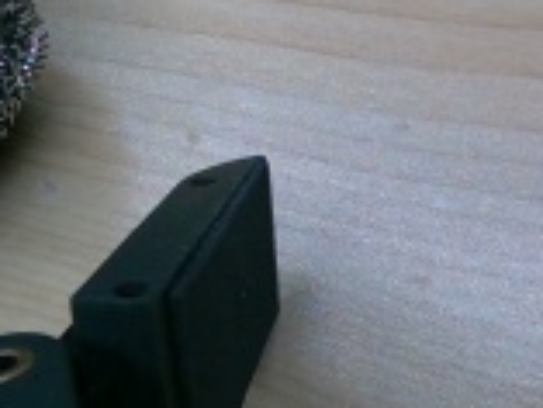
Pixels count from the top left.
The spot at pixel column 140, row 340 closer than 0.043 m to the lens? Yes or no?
no
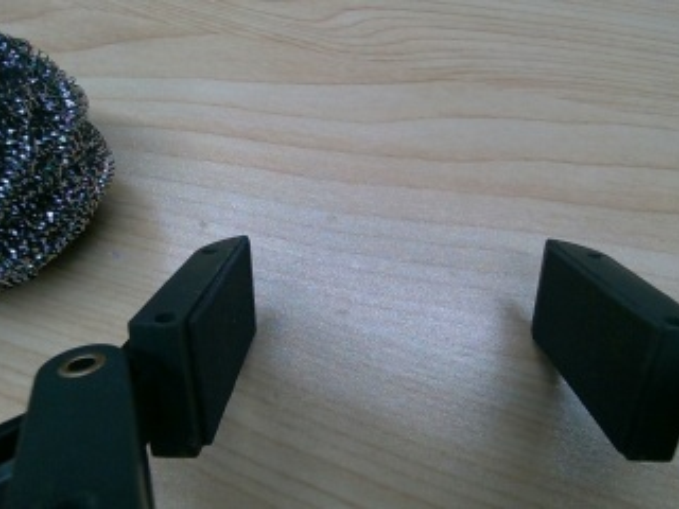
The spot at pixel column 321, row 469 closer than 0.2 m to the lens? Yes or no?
yes
